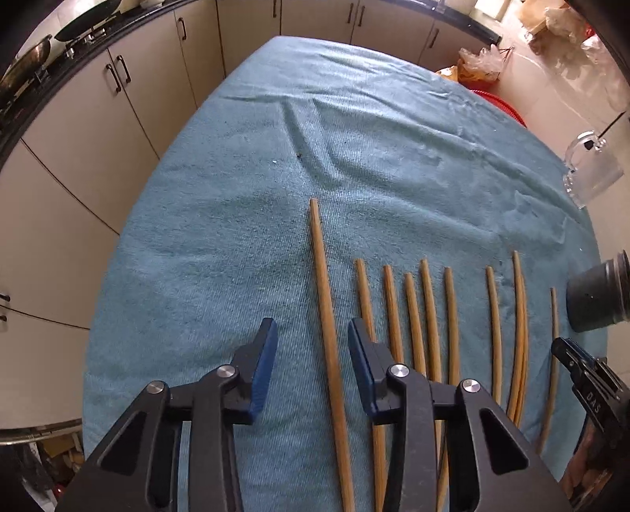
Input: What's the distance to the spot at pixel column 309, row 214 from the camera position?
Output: ~158 mm.
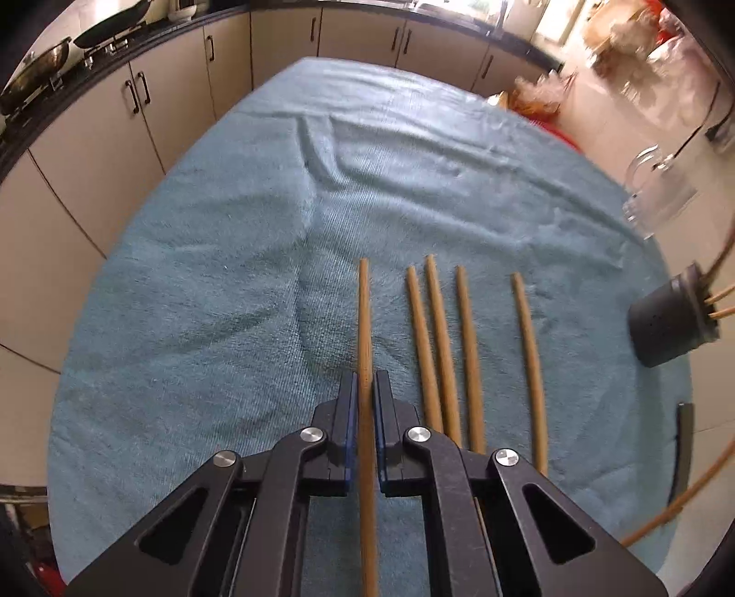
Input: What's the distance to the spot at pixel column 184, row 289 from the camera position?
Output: ~139 mm.
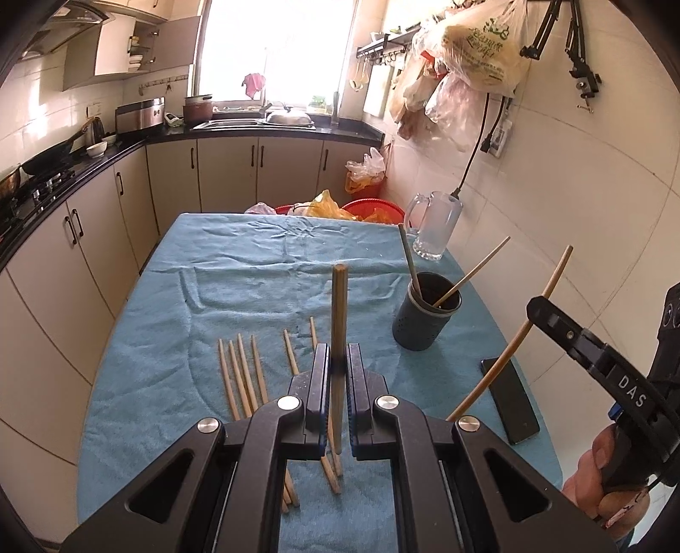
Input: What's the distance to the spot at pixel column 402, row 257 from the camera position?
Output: ~587 mm.
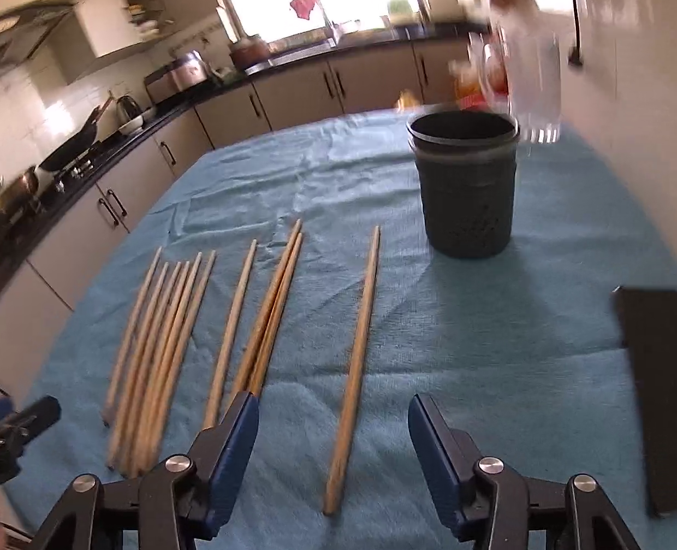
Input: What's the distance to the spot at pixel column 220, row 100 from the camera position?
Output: ~1433 mm.
